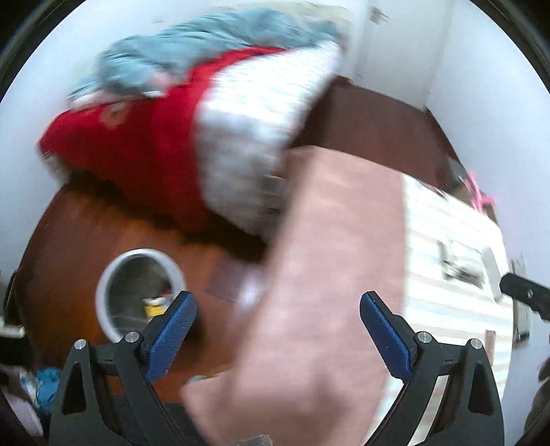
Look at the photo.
**How far does the surface at (430, 299) sit from the surface at (305, 338)?**
Best guess: 218 mm.

**distance camera the surface at (430, 299)**
Its depth is about 268 mm.

**Guess how far the surface at (428, 210) is from the lens.**
364 mm.

**For this image, determine the depth of the surface at (112, 247).**
Roughly 732 mm.

**How far is the surface at (260, 224) from the surface at (428, 210)?**
The distance is about 426 mm.

